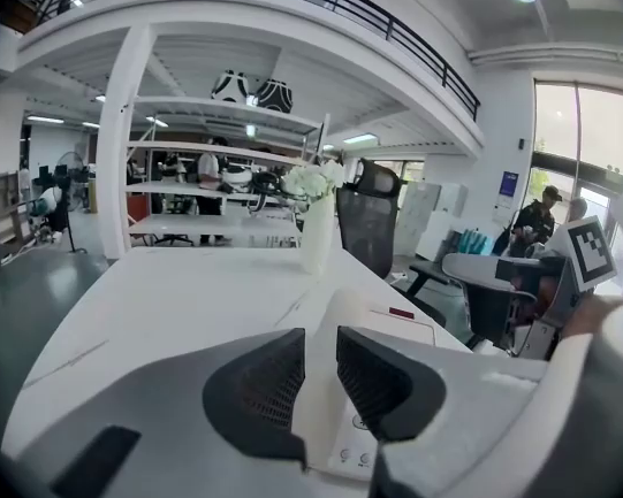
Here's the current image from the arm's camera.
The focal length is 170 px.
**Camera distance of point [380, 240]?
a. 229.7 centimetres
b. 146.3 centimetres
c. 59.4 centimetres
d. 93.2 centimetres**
d

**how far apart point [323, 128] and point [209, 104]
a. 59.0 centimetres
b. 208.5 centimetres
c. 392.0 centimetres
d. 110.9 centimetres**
d

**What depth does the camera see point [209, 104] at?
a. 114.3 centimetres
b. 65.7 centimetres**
a

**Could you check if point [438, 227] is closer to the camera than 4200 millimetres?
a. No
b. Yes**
b

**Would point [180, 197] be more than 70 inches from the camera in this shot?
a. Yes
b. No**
a

